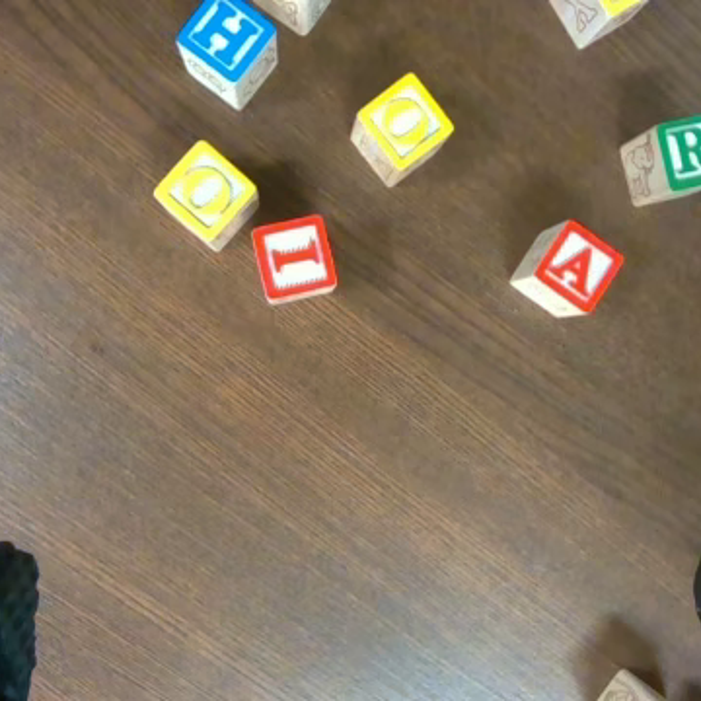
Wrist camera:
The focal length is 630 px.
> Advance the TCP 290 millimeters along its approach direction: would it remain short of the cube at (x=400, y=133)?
nope
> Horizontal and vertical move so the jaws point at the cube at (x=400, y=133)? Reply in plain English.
To center the cube at (x=400, y=133) on the tool axis, the gripper moves 22 millimeters right and 38 millimeters up.
